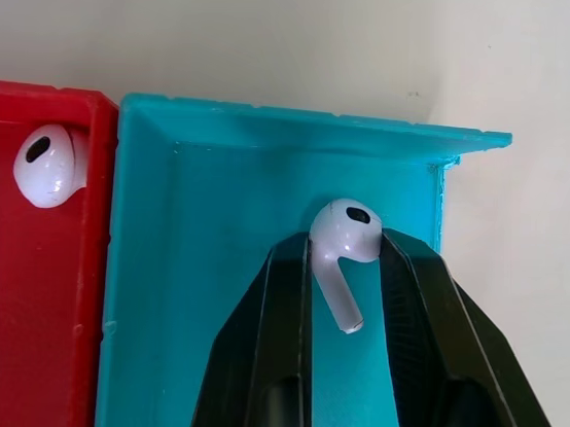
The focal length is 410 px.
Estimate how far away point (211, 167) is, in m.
0.108
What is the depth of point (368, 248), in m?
0.093
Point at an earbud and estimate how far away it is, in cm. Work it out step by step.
Location: (51, 157)
Endpoints: (50, 125), (50, 207)
Size in pixels = 207 - 125 = 82 px
Physical size ≈ 2.0 cm
Distance = focal length × physical size / size in pixels = 410 × 2.0 / 82 = 10.0 cm
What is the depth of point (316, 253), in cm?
9.3
